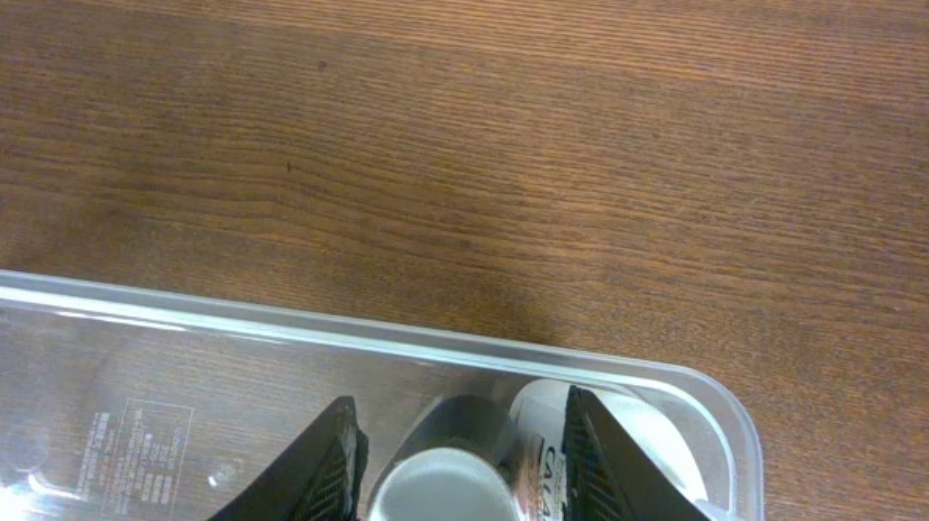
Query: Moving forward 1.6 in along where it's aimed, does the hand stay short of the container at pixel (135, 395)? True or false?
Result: True.
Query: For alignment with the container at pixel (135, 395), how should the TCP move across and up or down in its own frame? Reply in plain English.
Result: Move the gripper 5.2 in to the left and 3.2 in down.
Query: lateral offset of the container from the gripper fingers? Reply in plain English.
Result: Something like 5.2 in to the left.
